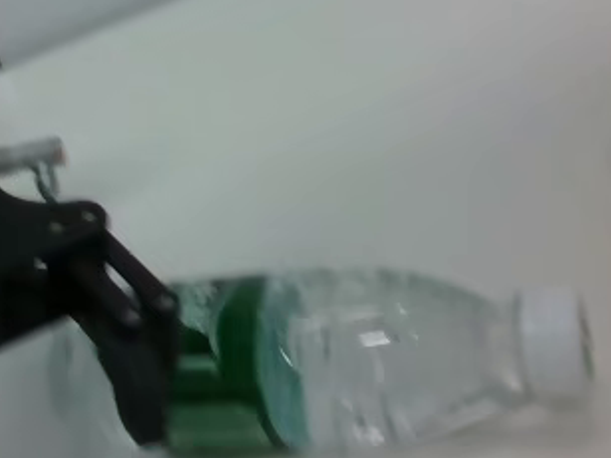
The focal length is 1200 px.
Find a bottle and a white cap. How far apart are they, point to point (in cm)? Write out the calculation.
Bottle: at (357, 359), depth ≈ 37.6 cm
White cap: at (556, 347), depth ≈ 36.1 cm
Gap in the image plane ≈ 5.7 cm
Depth gap = 37.6 - 36.1 = 1.5 cm
Distance = sqrt(gap in the image plane^2 + depth gap^2) = sqrt(5.7^2 + 1.5^2) = 5.9 cm
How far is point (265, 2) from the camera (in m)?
0.82
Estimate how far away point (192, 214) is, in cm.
58.7
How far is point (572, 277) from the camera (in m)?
0.45
